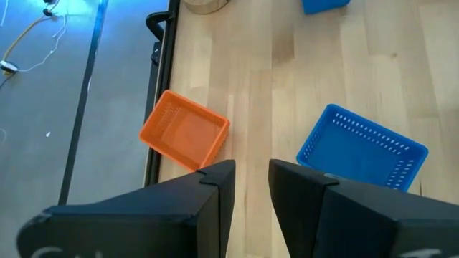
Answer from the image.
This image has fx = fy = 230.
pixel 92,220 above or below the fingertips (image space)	Below
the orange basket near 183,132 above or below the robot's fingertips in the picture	Above
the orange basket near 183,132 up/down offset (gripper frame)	4.6 inches down
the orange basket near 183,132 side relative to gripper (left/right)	Left
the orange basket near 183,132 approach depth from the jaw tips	14.6 inches
